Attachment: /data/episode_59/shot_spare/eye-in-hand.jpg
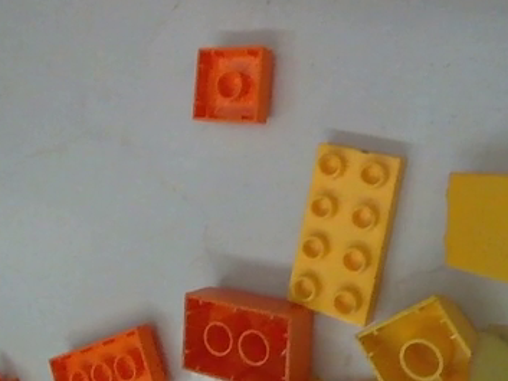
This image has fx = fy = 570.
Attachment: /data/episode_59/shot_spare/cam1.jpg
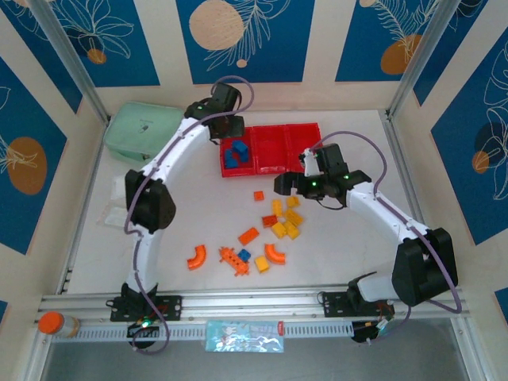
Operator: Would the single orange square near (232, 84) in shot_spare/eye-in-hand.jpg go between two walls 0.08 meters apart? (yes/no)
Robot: Yes
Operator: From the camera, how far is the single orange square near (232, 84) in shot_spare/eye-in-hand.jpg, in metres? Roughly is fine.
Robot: It's 0.24 meters away.
